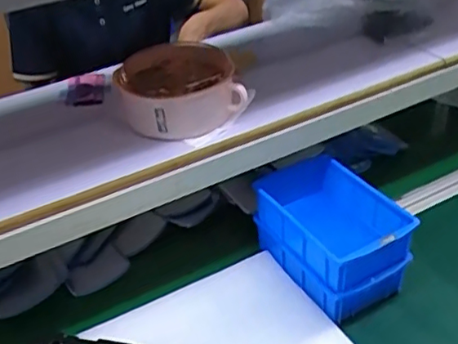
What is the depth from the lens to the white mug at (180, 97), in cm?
76.4
